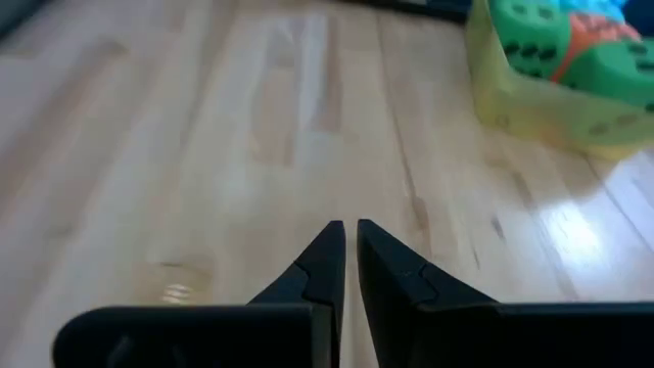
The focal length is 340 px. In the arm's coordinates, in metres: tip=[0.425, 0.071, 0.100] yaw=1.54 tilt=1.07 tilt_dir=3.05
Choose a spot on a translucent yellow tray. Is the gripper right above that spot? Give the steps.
Translucent yellow tray: at (585, 123)
Going straight down, the gripper lands at: (318, 339)
Gap right in the picture ≈ 0.257 m
Gap up in the picture ≈ 0.200 m
Picture right, in the arm's axes = (cos(yaw), sin(yaw)) = (cos(1.54), sin(1.54)) = (0.031, 1.000)
Picture up, in the arm's axes = (-sin(yaw), cos(yaw)) = (-1.000, 0.031)
Move = gap right · picture right + gap up · picture up = 0.257 · (0.031, 1.000) + 0.200 · (-1.000, 0.031) = (-0.192, 0.263) m
New position = tip + move = (0.425, 0.071) + (-0.192, 0.263) = (0.233, 0.334) m
Length of the move = √((-0.192)² + 0.263²) = 0.326 m
Lined up (within 0.02 m)? 0.326 ≥ 0.02, so no
